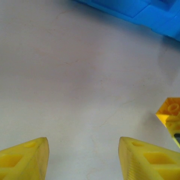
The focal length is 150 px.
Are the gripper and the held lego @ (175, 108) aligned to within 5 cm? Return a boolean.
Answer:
False
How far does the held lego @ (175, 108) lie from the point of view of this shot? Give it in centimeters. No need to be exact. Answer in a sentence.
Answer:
From the lens, the held lego @ (175, 108) is about 18 cm away.
